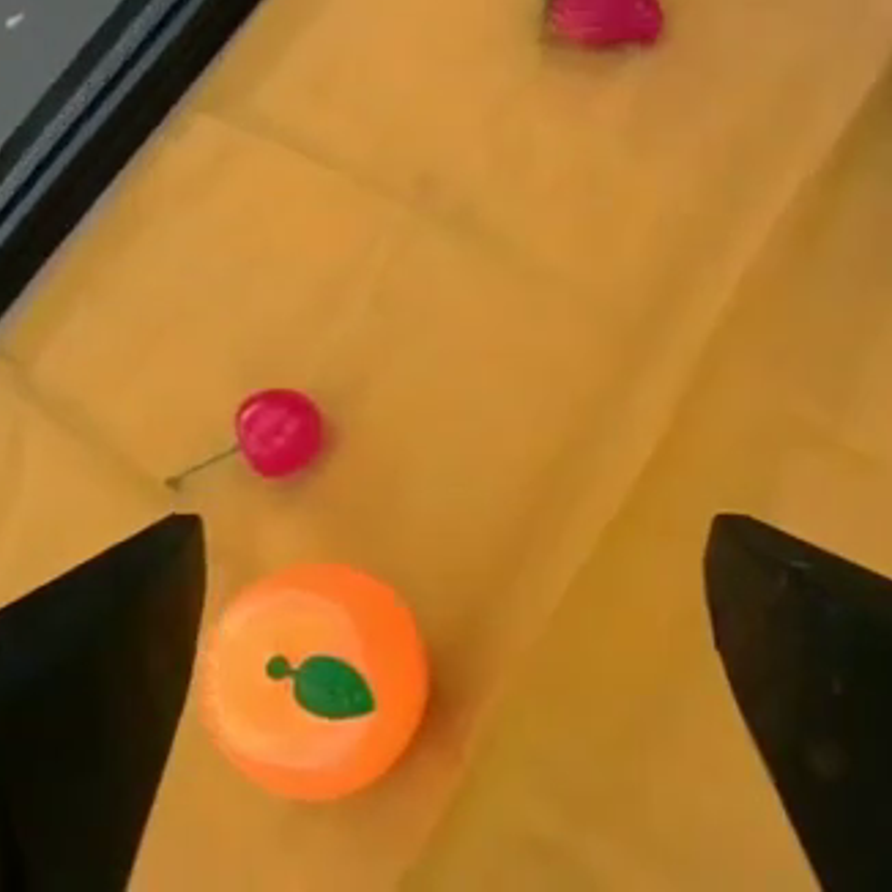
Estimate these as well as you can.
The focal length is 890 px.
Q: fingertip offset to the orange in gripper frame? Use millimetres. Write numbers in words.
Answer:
left nineteen millimetres, down sixty-two millimetres, forward sixty-four millimetres
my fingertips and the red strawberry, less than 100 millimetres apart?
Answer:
no
